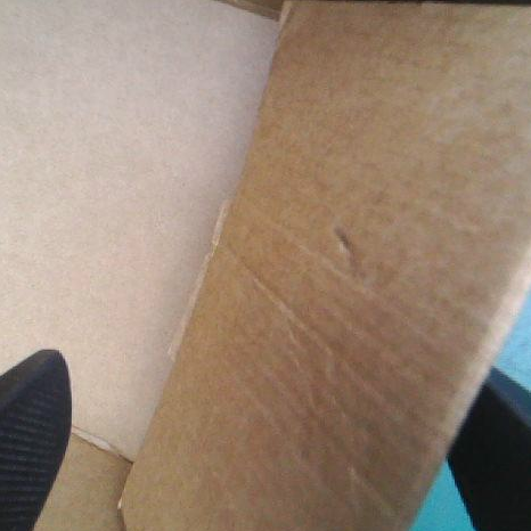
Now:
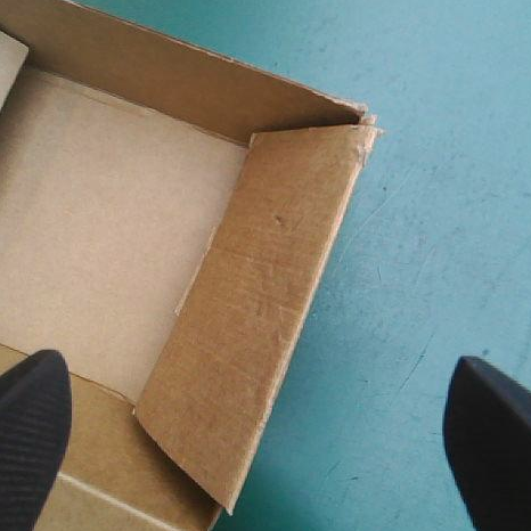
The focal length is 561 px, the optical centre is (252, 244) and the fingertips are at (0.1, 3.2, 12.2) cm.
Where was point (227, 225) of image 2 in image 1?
[243, 207]
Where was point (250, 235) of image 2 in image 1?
[285, 252]
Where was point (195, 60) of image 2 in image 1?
out of view
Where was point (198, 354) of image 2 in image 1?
[202, 471]
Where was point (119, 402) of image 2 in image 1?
[104, 457]
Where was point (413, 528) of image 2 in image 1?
out of view
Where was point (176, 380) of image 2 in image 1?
[170, 495]
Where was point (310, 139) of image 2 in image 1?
[426, 39]
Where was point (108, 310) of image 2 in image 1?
[70, 320]
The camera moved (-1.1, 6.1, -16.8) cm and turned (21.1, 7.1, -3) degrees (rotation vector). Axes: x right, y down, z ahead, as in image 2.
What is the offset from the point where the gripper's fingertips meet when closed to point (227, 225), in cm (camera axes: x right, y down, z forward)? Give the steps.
In image 1: (243, 207)
Lens distortion: small
Without the rotation = (243, 207) rotated by (-21.1, -7.1, 3) degrees = (167, 418)
Shift in y = 418 - 225 = 193 px
Pixels from centre = 418 - 244 = 174 px
Depth = (focal length * move down - pixels from centre * move ahead) / shift = (561 * 6.1 - 174 * (-16.8)) / 193 = (3422.1 - (-2923.2)) / 193 = 6345.3 / 193 = 32.9 cm
Right of the camera = (x - centre x) * depth / focal length = (227 - 252) * 32.9 / 561 = -1.5 cm
Down from the camera = (y - centre y) * depth / focal length = (225 - 244) * 32.9 / 561 = -1.1 cm
From the fingertips = (right, down, depth) - fingertips = (-1.5, -1.1, 32.9) - (0.1, 3.2, 12.2) = (-1.6, -4.3, 20.7) cm
Would the fingertips close on that exact spot? no
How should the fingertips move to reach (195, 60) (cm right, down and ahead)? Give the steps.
In image 1: out of view, so can't triangulate
Depth by eye: about 26.8 cm
Right of the camera = (x - centre x) * depth / focal length = (195 - 252) * 26.8 / 561 = -2.7 cm
Down from the camera = (y - centre y) * depth / focal length = (60 - 244) * 26.8 / 561 = -8.8 cm
From the fingertips = (right, down, depth) - fingertips = (-2.7, -8.8, 26.8) - (0.1, 3.2, 12.2) = (-2.8, -12.0, 14.6) cm
Would the fingertips close on that exact spot? no
